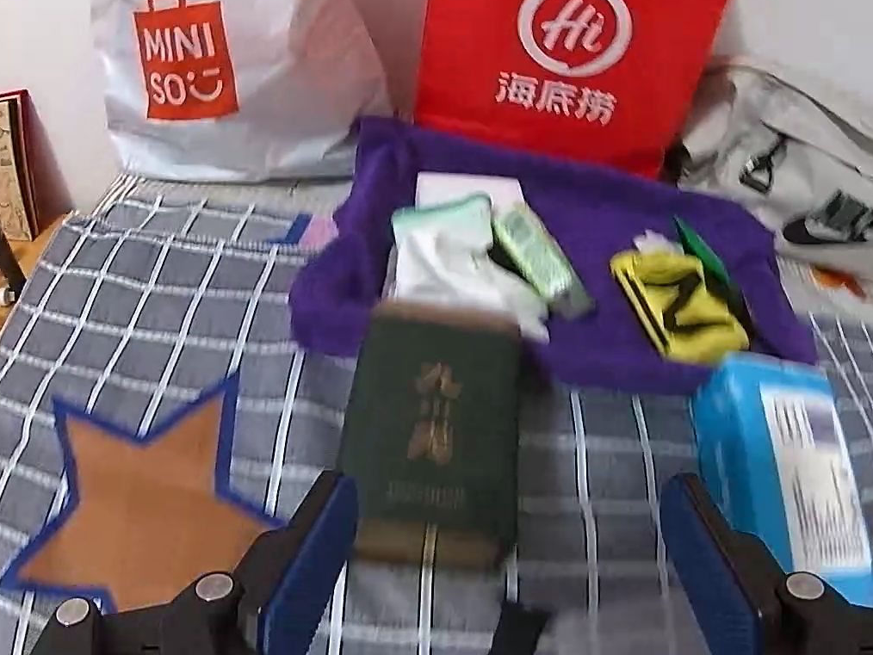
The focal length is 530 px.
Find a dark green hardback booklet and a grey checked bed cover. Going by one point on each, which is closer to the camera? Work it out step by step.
Dark green hardback booklet: pixel (429, 439), depth ≈ 22.0 cm
Grey checked bed cover: pixel (146, 299), depth ≈ 29.8 cm
Compare the depths: 22.0 < 29.8
Closer: dark green hardback booklet
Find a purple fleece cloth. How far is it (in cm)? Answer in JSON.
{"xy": [596, 210], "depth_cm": 44.6}
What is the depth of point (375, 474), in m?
0.205
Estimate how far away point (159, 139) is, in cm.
33.4
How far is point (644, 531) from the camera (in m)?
0.279
